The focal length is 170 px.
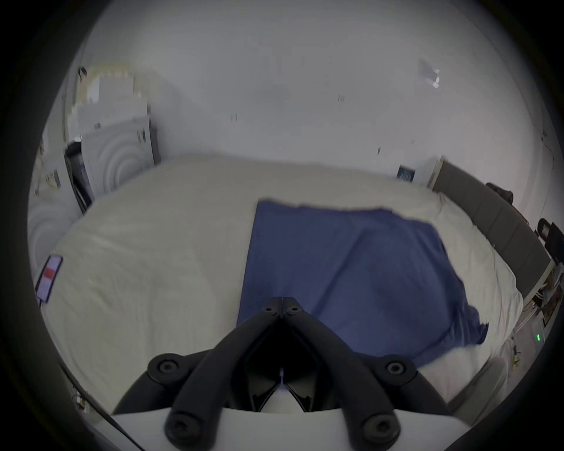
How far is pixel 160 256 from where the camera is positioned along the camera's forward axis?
0.291 meters

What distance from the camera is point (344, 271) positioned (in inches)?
12.57

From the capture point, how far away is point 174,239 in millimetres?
334

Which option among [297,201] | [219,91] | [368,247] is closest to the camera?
[368,247]

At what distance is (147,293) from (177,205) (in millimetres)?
300

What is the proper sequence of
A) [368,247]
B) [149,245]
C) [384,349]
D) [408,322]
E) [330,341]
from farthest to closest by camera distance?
[368,247], [149,245], [408,322], [384,349], [330,341]

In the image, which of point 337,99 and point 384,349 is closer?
point 384,349

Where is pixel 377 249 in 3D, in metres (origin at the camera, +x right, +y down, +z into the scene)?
(0.243, 0.059, 0.378)

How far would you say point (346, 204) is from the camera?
21.97 inches

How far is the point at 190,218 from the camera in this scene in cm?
40.2

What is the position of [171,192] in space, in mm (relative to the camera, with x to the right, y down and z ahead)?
(-395, -119, 503)

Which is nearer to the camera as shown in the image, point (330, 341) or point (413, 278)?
point (330, 341)

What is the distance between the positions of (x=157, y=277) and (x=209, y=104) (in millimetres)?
1051

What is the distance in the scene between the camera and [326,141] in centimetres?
94.8

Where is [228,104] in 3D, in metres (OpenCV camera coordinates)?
(-0.334, -0.748, 0.814)

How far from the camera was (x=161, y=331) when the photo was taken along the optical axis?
0.588ft

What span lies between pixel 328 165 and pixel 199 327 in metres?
1.094

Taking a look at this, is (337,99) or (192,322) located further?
(337,99)

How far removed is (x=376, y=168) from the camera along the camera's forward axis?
1029 mm

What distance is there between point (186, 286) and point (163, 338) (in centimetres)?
10.5

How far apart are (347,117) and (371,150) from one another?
27.8cm

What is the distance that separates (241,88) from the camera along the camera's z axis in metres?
0.754

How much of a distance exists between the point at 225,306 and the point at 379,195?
73.5 cm
